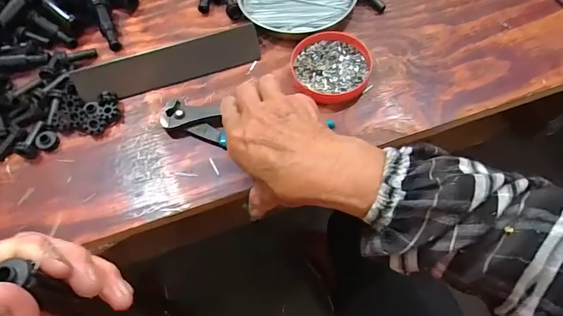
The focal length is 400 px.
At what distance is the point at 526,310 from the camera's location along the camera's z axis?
0.243m

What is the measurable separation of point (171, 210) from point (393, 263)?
199 mm

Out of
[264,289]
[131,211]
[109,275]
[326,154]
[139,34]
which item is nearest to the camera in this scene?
[109,275]

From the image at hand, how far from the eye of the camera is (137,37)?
45.9cm

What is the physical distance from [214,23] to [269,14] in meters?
0.067

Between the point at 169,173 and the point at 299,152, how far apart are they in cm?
15.4

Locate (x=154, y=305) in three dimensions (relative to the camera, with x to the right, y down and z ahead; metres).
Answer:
(-0.326, 0.379, 1.029)

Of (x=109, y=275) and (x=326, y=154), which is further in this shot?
(x=326, y=154)

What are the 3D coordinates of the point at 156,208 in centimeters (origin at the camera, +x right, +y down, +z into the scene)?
(-11.4, 4.6, 36.3)

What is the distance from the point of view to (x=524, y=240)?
0.775 feet

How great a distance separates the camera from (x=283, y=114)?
1.026ft

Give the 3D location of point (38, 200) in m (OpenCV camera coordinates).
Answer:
(-0.224, 0.039, 0.370)

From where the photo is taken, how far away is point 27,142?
38.7 cm

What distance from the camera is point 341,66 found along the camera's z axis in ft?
1.368

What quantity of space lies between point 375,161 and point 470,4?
11.92 inches

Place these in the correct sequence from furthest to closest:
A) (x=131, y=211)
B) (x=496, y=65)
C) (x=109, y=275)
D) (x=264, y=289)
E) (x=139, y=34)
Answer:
(x=264, y=289)
(x=139, y=34)
(x=496, y=65)
(x=131, y=211)
(x=109, y=275)

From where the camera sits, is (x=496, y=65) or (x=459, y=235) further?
(x=496, y=65)

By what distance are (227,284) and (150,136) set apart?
2.501 ft

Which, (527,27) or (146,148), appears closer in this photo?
(146,148)

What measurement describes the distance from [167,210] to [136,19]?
0.811 ft

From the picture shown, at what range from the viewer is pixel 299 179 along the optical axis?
281 millimetres

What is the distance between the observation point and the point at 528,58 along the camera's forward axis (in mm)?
420

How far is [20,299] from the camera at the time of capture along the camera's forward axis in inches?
6.67
